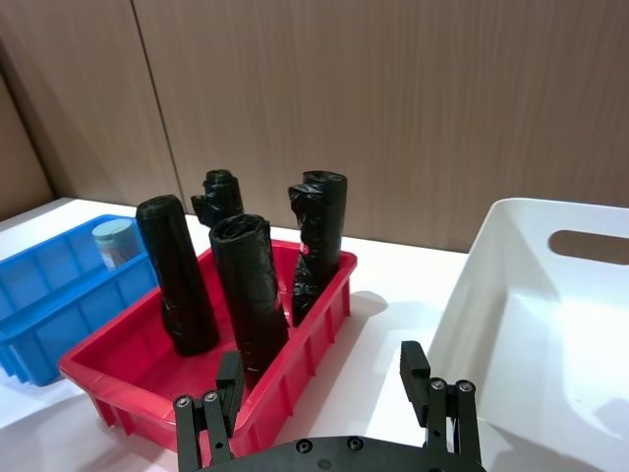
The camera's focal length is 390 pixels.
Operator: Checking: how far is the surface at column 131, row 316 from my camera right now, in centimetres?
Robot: 36 centimetres.
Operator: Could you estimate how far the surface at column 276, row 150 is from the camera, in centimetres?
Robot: 60 centimetres.
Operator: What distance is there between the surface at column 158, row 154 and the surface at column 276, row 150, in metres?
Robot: 0.26 metres.
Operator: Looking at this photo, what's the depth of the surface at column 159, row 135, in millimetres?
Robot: 697 millimetres.
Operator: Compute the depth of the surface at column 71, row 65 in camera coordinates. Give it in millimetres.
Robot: 709 millimetres.
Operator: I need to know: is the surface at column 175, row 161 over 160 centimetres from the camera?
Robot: No.
